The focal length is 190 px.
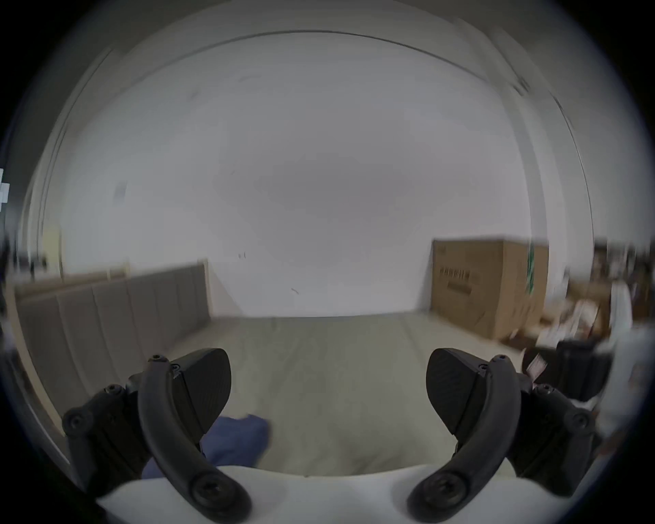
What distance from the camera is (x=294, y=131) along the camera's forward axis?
3.619 ft

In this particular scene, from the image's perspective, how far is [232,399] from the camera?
44.1 cm

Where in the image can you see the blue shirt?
(236, 439)

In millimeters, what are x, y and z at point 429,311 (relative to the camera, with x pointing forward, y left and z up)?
(1178, -690, -333)

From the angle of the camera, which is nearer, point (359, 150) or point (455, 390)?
point (455, 390)

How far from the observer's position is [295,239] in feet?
3.799

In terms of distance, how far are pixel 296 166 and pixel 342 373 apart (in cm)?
114.6

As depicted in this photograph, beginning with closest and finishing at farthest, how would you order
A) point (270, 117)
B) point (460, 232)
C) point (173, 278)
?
point (173, 278) < point (270, 117) < point (460, 232)

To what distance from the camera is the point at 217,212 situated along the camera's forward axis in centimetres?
111.0

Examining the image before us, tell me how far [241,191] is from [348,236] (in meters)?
0.742

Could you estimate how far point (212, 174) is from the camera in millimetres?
1087

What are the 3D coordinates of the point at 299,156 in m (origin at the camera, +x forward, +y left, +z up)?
(1.120, 0.182, 0.682)

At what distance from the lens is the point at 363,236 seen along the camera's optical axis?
118.3 cm

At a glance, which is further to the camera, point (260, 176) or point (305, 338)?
point (260, 176)

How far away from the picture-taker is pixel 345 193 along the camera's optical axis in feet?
3.792

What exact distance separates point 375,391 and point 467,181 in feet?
5.109

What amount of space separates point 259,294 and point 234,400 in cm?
76.6

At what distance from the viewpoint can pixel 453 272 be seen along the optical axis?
38.67 inches
